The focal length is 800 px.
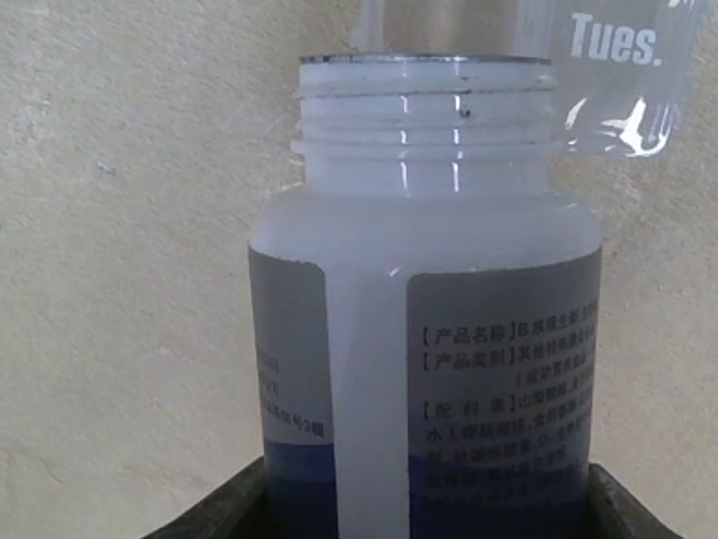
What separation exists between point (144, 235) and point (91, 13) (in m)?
0.047

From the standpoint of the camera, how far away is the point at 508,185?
0.101 meters

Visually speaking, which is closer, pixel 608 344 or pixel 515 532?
pixel 515 532

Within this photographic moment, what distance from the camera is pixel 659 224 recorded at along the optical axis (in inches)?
6.75

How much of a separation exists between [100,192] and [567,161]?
0.100 m

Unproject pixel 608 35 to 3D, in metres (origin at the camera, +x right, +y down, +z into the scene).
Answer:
(0.049, -0.045, 0.153)

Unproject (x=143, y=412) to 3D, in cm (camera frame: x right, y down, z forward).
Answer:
(-5.5, 3.7, 21.2)

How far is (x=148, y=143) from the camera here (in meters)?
0.175

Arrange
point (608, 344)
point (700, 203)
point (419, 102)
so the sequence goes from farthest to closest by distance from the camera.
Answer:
point (608, 344)
point (700, 203)
point (419, 102)

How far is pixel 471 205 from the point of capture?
99 mm

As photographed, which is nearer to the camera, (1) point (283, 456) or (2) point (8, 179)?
(1) point (283, 456)

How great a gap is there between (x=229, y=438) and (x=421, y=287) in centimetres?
13.3

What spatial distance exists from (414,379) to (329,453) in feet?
0.053

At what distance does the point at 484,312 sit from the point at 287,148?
88mm

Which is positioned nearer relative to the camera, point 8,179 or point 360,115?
point 360,115

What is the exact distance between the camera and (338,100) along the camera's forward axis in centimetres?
10.1

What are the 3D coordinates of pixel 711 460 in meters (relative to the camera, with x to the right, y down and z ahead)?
(0.096, 0.052, 0.203)

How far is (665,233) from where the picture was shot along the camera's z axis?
0.565ft

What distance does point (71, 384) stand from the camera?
8.25 inches

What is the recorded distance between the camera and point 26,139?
17.8 cm

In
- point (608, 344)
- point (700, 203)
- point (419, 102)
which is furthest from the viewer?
point (608, 344)

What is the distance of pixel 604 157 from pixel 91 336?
0.127 m

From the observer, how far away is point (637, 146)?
0.164 metres
